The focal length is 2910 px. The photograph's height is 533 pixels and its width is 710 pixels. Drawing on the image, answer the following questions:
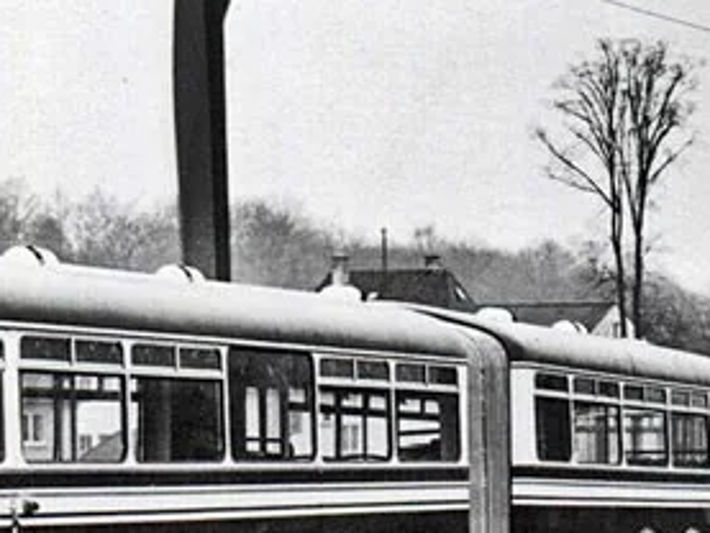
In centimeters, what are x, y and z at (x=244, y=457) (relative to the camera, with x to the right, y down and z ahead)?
(-65, 113, 1725)

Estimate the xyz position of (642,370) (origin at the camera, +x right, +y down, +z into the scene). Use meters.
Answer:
(2.40, 0.87, 24.23)

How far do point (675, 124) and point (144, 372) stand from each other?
2413 inches

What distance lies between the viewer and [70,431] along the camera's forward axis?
15209 millimetres

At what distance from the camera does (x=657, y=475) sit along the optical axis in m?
24.1

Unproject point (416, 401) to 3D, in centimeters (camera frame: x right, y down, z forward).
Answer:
(42, 92, 1978)

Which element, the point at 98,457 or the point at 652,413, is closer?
the point at 98,457

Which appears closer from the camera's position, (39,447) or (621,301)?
(39,447)

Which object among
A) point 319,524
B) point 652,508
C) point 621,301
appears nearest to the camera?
point 319,524

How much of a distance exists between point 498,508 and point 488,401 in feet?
2.57

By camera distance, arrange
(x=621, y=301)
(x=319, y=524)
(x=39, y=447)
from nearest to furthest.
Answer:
(x=39, y=447), (x=319, y=524), (x=621, y=301)

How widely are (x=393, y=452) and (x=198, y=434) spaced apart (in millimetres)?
2935

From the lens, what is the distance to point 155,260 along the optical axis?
7453 centimetres

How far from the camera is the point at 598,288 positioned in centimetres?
7895

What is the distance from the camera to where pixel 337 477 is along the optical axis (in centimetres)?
1850

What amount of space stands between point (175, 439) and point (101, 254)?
2326 inches

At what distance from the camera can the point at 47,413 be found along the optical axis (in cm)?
1499

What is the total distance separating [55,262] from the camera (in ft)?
52.0

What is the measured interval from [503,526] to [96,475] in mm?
6116

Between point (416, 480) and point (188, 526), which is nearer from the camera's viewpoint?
point (188, 526)

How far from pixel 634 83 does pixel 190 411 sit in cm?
6142

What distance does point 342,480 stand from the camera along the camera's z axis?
18581 millimetres

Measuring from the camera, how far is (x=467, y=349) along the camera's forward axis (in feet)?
67.9
